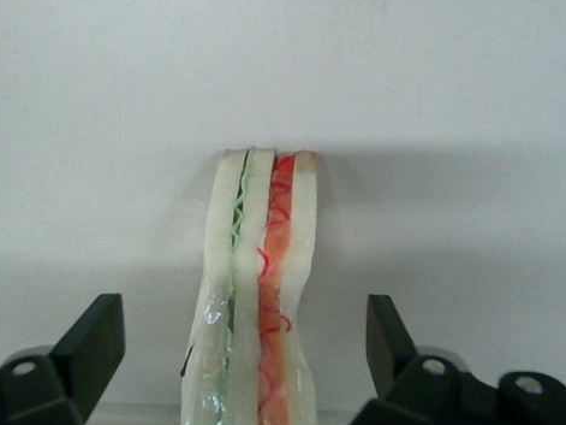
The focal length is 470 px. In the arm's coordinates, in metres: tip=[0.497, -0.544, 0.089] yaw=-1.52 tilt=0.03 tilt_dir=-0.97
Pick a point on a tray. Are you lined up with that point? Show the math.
Tray: pixel (476, 101)
Going straight down, the gripper lands at: (251, 279)
Error right in the picture ≈ 0.116 m
Error up in the picture ≈ 0.067 m
Picture right, in the arm's axes = (cos(yaw), sin(yaw)) = (cos(-1.52), sin(-1.52)) = (0.051, -0.999)
Picture up, in the arm's axes = (-sin(yaw), cos(yaw)) = (0.999, 0.051)
Move = error right · picture right + error up · picture up = 0.116 · (0.051, -0.999) + 0.067 · (0.999, 0.051) = (0.073, -0.112) m
Target = tip + move = (0.497, -0.544) + (0.073, -0.112) = (0.570, -0.656) m
Length of the move = √(0.073² + (-0.112)²) = 0.134 m
Lined up (within 0.02 m)? 0.134 ≥ 0.02, so no
